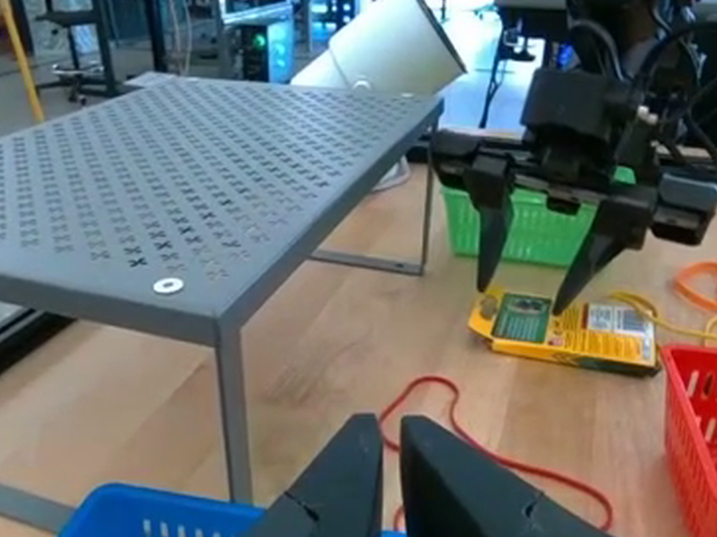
Input: If the hand sits mid-frame, which side of it, left or right, has less room to spare because of the green basket seen at column 546, row 237?
Output: right
Input: If the blue basket seen at column 141, row 534 were pushed a little toward the right edge of the frame, would it get farther from the centre?
Output: no
Input: To push the blue basket seen at column 141, row 534 off the farther of the photo's left and right edges, which side of it do I poke, right or left?
Output: left
